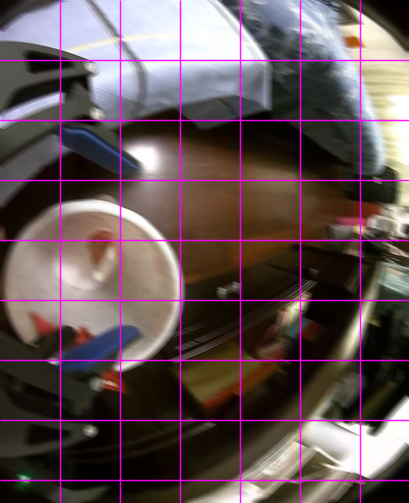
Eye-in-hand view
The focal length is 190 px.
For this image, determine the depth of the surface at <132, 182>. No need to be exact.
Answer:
About 24in
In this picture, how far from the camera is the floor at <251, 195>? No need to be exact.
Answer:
About 36in
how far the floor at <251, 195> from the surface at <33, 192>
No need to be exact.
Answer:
About 37in
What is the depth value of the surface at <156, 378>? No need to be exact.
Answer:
About 11in
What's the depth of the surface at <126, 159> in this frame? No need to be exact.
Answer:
About 4in
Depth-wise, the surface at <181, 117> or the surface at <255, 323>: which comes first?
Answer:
The surface at <255, 323>
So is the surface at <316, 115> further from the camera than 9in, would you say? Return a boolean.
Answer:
True
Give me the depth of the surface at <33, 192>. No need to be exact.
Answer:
About 18in
